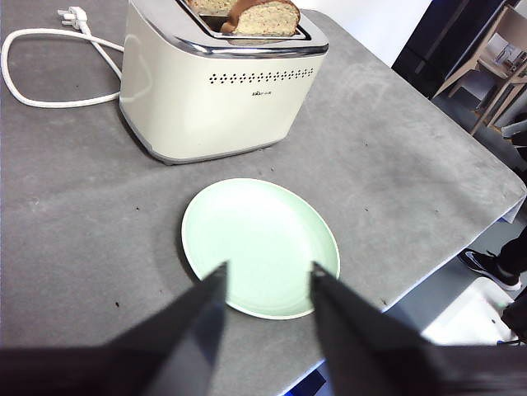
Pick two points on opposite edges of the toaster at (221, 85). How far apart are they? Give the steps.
Real size ~ 24.7 cm
Edge pixels: (122, 76), (305, 94)
Size in the image = sqrt((305 - 122)**2 + (94 - 76)**2) = 184 px
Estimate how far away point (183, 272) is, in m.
0.410
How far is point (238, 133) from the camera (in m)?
0.513
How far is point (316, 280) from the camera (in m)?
0.119
